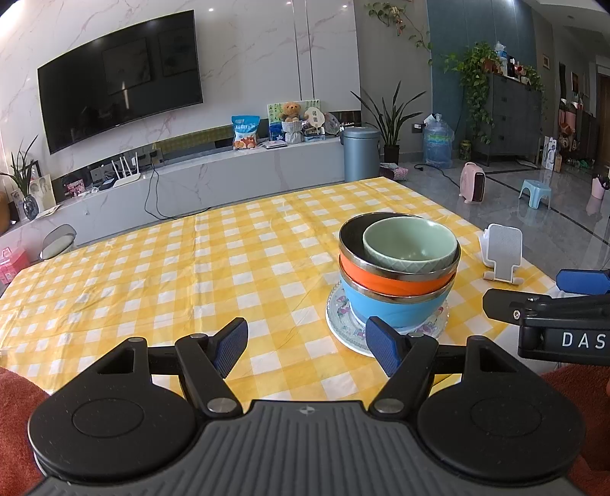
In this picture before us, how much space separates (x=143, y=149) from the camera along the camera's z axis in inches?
64.80

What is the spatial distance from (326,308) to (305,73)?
196.8 cm

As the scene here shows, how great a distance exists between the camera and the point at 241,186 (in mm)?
1777

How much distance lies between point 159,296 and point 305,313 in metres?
0.232

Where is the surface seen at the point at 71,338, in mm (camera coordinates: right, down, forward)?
(-366, 130, 316)

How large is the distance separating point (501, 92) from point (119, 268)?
123.59 inches

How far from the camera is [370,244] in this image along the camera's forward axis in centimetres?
28.1

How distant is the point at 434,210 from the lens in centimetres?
58.0

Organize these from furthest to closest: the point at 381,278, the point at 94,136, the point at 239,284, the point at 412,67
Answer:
the point at 412,67 → the point at 94,136 → the point at 239,284 → the point at 381,278

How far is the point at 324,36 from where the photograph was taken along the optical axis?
162.9 cm

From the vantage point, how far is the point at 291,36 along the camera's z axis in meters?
1.568

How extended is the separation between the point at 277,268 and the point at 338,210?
23.6 centimetres

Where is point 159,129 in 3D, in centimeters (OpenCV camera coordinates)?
(-100.0, -85.9, 162.3)

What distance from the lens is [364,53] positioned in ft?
5.861

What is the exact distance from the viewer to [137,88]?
136.6 cm

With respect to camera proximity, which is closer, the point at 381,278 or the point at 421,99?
the point at 381,278

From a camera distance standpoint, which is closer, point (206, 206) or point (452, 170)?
point (206, 206)

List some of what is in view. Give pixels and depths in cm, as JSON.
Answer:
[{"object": "yellow checked tablecloth", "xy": [191, 275], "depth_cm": 44.4}, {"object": "floral plate", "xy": [343, 324], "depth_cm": 31.3}]
